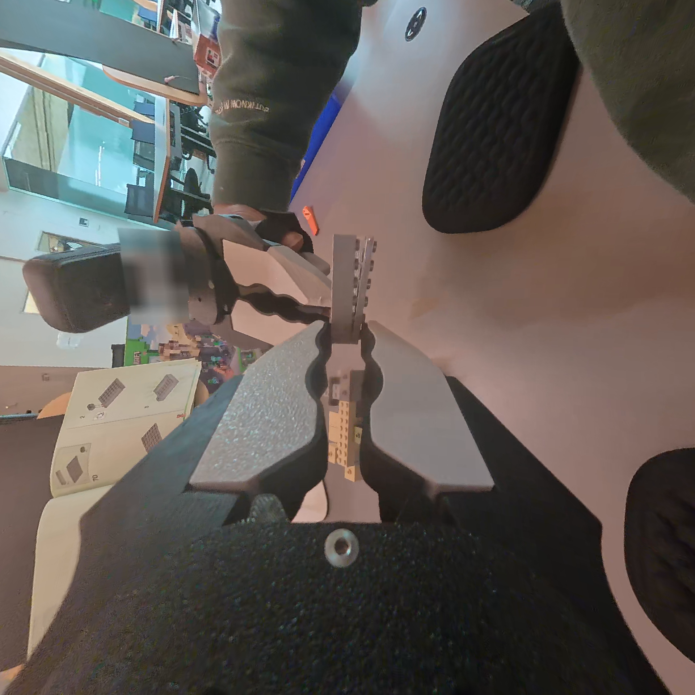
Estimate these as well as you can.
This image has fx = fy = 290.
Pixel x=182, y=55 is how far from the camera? It's about 864 mm away.
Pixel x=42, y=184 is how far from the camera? It's about 4655 mm away.
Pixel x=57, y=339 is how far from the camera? It's about 3935 mm away.
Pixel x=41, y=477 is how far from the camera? It's about 401 mm away.
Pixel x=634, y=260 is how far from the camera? It's about 208 mm away.
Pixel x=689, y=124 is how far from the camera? It's about 161 mm away.
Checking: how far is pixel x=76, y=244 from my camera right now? Looks like 4541 mm.
